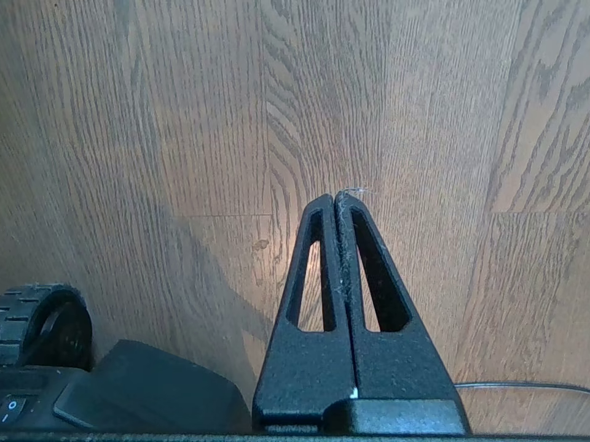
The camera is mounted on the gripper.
The distance from the camera to the surface at (238, 143) comes out to 44 cm.
Seen from the camera, of the surface at (111, 62) and the surface at (139, 300) the further one is the surface at (139, 300).
From the viewpoint of this photo, the surface at (7, 206) is 48 cm away.
The distance between the lens and the surface at (495, 184) is 44 cm.
The surface at (120, 277) lies at roughly 52 cm from the camera.
